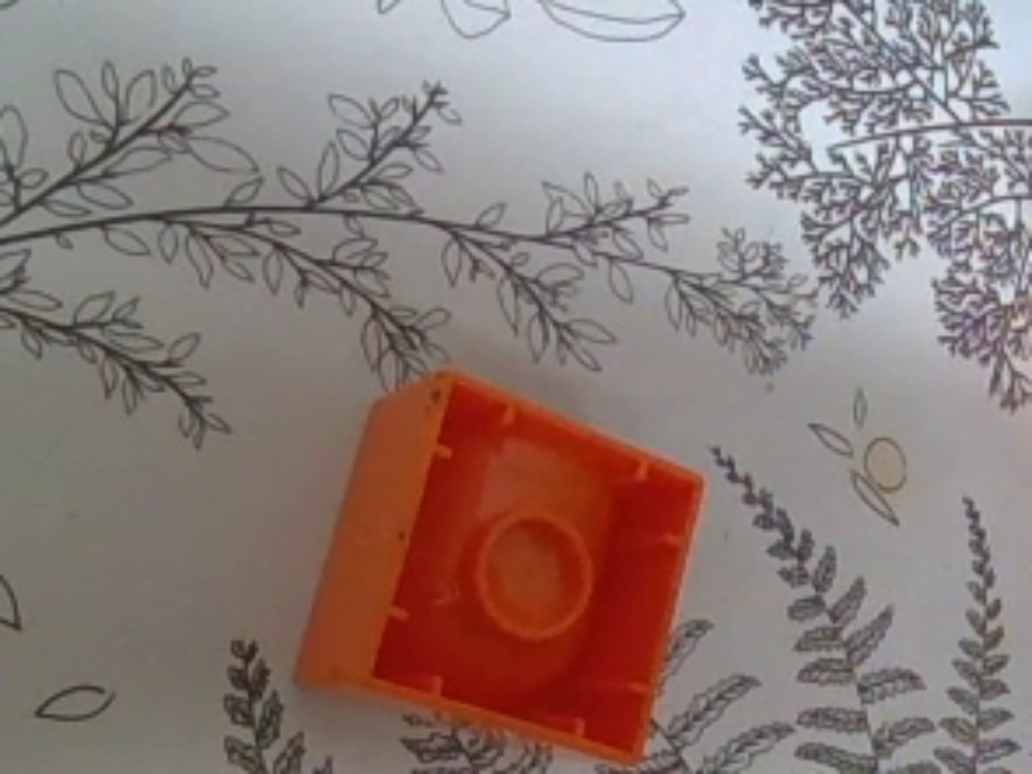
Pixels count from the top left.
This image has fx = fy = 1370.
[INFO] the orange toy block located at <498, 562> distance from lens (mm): 136
